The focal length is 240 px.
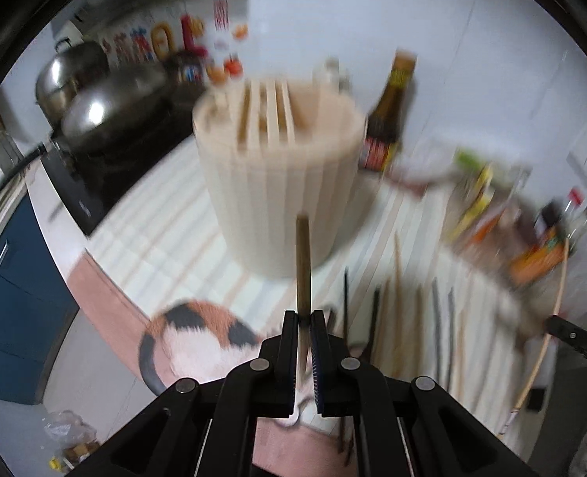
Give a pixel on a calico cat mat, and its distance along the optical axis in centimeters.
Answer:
(198, 333), 27.4 centimeters

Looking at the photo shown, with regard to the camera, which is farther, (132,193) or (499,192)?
(132,193)

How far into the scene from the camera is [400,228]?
37.5cm

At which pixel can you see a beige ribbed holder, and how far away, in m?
[279, 184], 0.162 m

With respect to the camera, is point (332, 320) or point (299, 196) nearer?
point (299, 196)

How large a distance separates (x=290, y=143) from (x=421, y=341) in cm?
30.2

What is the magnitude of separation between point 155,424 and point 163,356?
0.880 feet

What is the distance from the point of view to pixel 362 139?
0.174 m

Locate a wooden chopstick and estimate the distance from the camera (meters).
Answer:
[303, 262], 0.124 meters

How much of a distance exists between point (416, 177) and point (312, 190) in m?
0.310

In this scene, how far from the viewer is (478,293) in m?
0.319

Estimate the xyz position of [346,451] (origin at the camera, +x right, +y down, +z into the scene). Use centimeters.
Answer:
(6.3, 26.0, 20.2)

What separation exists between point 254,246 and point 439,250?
1.022ft

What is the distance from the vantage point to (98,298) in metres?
0.282

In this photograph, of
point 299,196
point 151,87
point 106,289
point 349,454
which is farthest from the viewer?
point 151,87

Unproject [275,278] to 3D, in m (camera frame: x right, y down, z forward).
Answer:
(-0.024, 0.052, 0.308)

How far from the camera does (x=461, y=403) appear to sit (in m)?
0.225

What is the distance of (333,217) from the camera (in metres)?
0.231

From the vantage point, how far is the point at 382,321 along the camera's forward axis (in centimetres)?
29.4

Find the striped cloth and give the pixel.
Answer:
[175, 223]

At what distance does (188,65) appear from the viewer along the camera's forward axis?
1.625 ft
